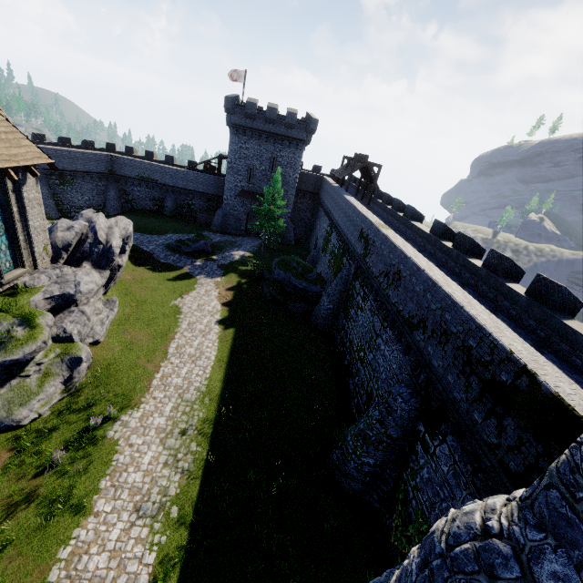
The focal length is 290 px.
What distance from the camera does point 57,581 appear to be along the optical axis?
9188 millimetres

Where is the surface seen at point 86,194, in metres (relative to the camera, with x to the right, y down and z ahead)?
(-29.51, -14.00, 42.06)

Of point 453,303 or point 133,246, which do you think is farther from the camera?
point 133,246

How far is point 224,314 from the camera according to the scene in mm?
24375

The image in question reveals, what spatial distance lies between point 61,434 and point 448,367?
1641 cm

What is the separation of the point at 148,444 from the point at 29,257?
39.7ft

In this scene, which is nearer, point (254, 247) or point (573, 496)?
point (573, 496)

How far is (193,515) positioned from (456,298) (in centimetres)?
1298

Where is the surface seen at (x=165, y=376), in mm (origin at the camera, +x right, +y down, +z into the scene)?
(-7459, 5036, 17234)

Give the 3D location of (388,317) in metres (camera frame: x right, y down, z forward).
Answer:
(5.26, 1.41, 15.80)

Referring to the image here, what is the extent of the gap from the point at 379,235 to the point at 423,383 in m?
9.41

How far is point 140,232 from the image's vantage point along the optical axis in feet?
116

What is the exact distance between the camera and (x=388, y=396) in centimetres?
1270

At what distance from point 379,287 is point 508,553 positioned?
13.1 metres

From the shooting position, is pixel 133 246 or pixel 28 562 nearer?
pixel 28 562

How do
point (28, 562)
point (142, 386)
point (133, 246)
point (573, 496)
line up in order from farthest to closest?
point (133, 246), point (142, 386), point (28, 562), point (573, 496)

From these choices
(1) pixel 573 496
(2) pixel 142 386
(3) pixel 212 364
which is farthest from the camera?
(3) pixel 212 364

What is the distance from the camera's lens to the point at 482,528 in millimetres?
4395

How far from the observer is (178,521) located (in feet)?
36.9

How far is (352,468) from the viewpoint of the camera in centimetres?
1332

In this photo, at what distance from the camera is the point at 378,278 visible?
661 inches

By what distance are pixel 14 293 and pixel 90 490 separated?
1048cm

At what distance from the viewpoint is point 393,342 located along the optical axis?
14758 millimetres
